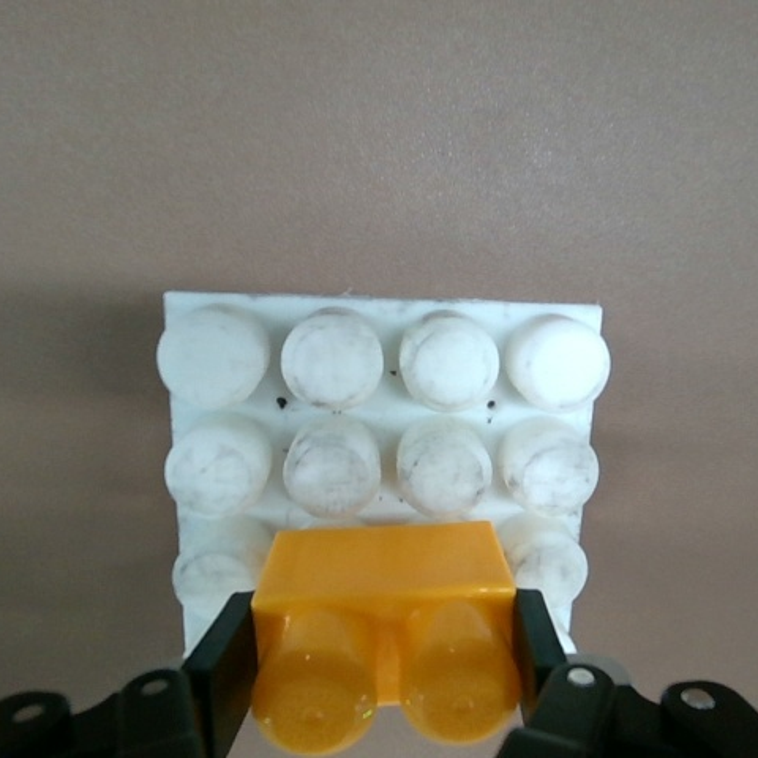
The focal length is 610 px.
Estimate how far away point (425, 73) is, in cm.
16.9
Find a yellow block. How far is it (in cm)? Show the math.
Pixel: (375, 616)
Endpoints: (258, 644), (510, 632)
Size in pixels = sqrt((510 - 258)**2 + (644 - 632)**2) = 252 px
True size ~ 5.9 cm
Depth = focal length * true size / size in pixels = 610 * 5.9 / 252 = 14.3 cm
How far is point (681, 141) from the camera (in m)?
0.180
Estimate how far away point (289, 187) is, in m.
0.173
